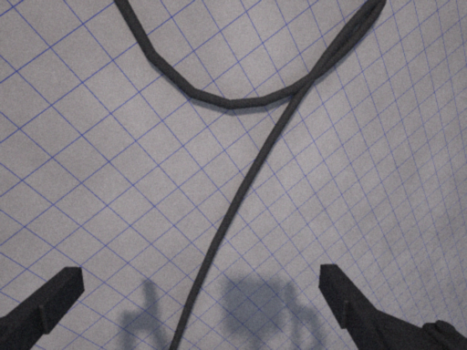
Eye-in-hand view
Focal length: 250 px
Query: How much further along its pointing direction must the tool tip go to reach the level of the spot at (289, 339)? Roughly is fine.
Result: 5 inches
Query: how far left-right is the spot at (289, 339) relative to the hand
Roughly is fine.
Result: 3 inches to the right
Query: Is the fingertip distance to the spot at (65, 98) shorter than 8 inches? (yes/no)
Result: yes
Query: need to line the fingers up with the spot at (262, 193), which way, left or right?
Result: right
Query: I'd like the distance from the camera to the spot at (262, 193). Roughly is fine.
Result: 8 inches
